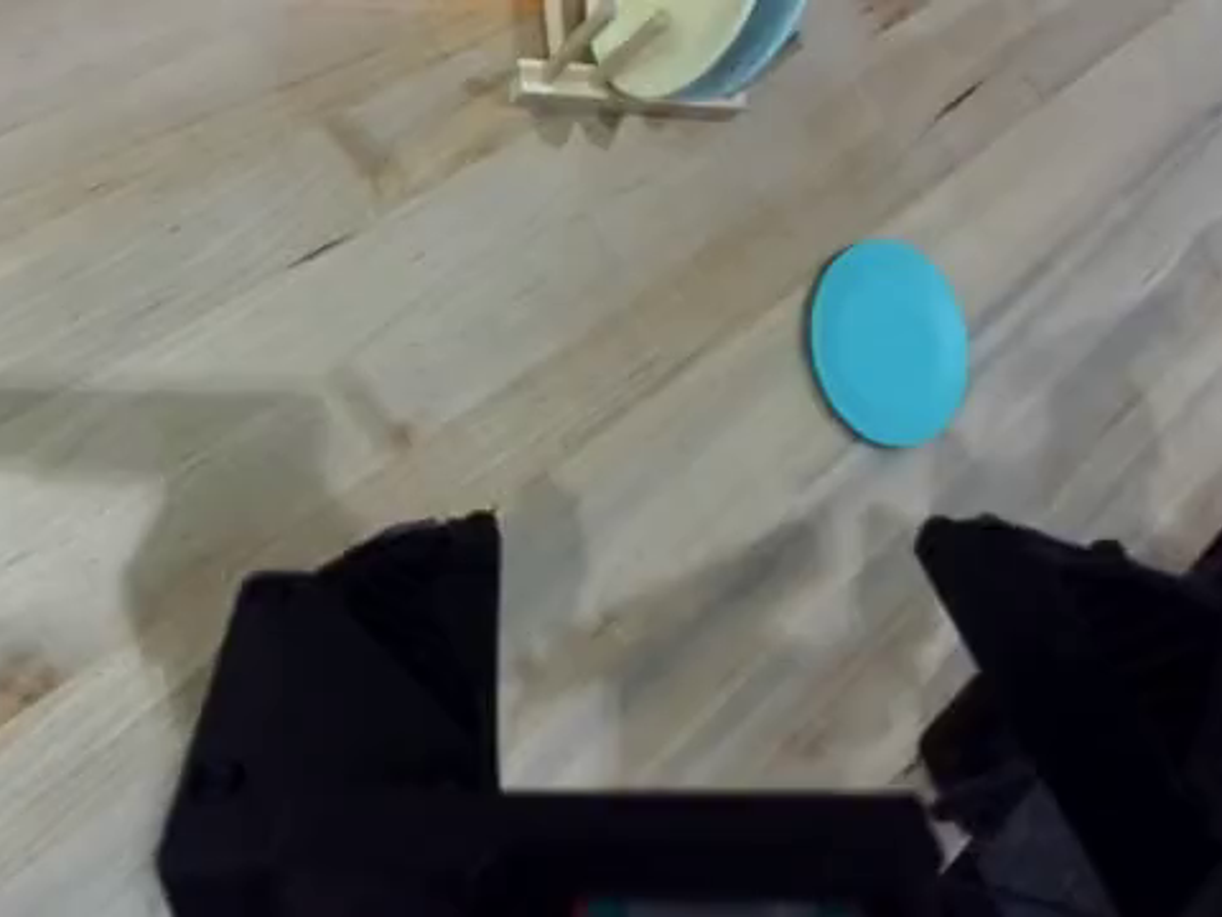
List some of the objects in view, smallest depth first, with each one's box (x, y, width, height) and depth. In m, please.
- wooden dish rack: [512, 0, 234, 117], 0.427 m
- light blue plate: [810, 239, 157, 209], 0.512 m

